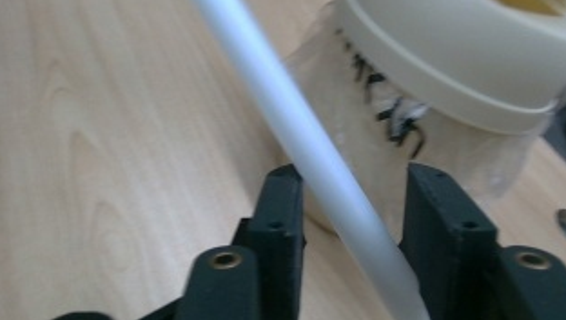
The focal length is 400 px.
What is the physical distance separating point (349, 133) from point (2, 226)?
185 mm

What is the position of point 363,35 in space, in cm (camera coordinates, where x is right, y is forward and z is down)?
(3.9, 18.6, -5.9)

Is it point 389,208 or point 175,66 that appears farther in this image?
point 175,66

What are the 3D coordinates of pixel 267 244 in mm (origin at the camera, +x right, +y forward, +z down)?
(-3, 75, 16)

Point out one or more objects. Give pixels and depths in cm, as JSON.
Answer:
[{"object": "rod", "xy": [256, 53], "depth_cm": 9.8}]

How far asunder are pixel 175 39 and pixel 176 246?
0.20m

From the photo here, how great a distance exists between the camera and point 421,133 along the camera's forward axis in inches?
7.18

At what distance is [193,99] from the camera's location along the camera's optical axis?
0.32 meters

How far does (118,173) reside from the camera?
25.5cm

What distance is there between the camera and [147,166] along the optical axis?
264 mm

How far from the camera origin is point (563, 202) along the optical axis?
14.73 inches

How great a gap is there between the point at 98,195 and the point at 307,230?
0.13 m

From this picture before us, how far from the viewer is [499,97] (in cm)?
16.9

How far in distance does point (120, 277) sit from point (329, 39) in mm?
169

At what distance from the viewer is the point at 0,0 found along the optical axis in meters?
0.33

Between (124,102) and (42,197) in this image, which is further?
(124,102)

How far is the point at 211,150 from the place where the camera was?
0.29 metres

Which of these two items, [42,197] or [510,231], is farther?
[510,231]
